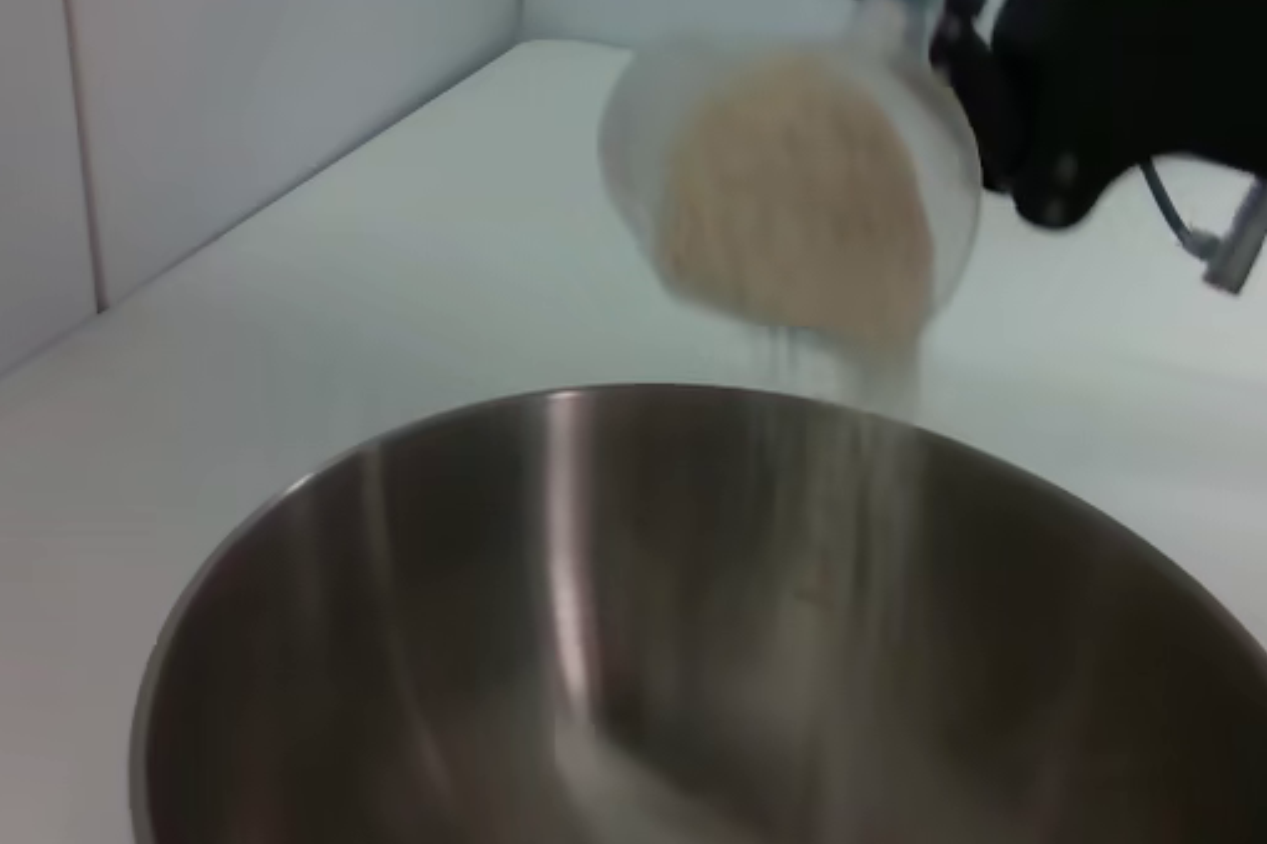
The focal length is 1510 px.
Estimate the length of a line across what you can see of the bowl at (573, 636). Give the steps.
True size ≈ 22.3 cm
Edges: (163, 634), (1245, 634)
Apparent size = 1245 − 163 = 1082 px
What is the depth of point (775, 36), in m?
0.850
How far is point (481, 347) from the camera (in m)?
0.577
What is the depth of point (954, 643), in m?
0.372
